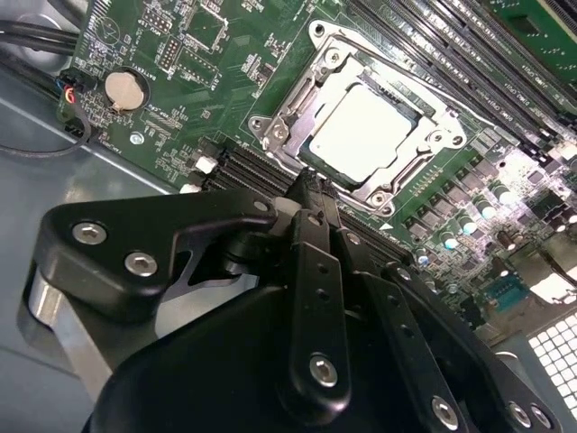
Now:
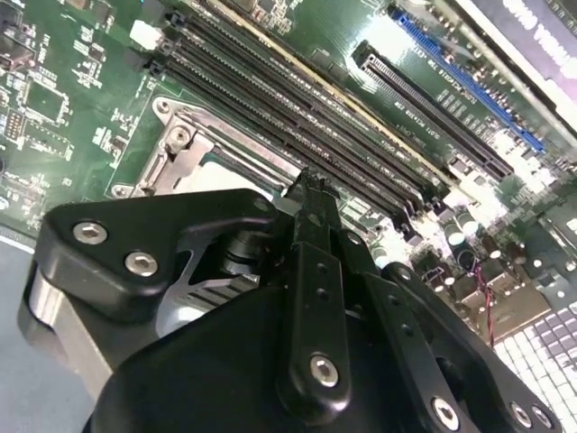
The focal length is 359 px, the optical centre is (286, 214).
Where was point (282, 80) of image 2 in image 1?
out of view
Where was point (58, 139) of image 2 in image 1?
[208, 67]
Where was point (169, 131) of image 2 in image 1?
[323, 53]
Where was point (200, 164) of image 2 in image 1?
[347, 89]
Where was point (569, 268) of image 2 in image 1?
out of view
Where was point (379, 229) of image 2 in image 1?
[503, 165]
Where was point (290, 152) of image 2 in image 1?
[434, 76]
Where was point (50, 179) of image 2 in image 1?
[190, 112]
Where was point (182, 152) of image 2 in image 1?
[332, 75]
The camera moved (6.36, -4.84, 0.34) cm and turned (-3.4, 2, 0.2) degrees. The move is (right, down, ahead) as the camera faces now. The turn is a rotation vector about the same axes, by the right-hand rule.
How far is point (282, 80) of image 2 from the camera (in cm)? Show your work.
Match in image 1: out of view, so can't triangulate
Estimated depth ~ 14.9 cm
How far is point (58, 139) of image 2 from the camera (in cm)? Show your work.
Match in image 1: (208, 67)
Lens distortion: small
Corrected for the turn = (208, 67) rotated by (3.4, -2, -0.2) degrees = (192, 40)
Shift in x = 192 - 58 = 134 px
Pixels from centre = 192 - 286 = -94 px
Depth = (focal length * move right - pixels from centre * move ahead) / shift = (359 * 6.36 - (-94) * 0.34) / 134 = (2283.24 - (-31.96)) / 134 = 2315.2 / 134 = 17.3 cm
